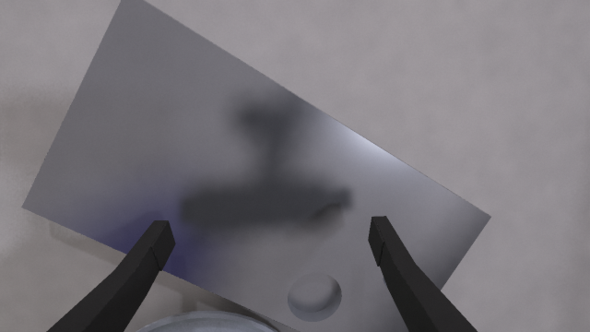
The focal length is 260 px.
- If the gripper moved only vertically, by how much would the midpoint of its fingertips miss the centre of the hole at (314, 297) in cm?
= 5.4
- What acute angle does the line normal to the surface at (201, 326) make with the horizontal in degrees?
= 89
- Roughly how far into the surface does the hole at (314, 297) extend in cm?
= 0.8
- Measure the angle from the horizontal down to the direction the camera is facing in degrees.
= 79
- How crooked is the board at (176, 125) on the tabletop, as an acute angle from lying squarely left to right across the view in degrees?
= 31
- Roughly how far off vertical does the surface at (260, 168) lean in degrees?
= 90
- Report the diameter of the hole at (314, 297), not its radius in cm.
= 3.1
